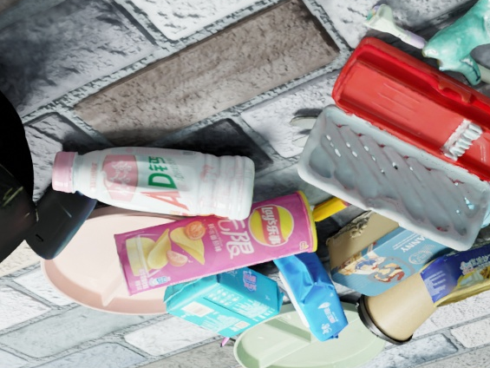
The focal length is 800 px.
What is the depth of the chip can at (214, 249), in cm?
87.5
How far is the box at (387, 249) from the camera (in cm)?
96.1
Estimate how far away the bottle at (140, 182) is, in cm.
81.8
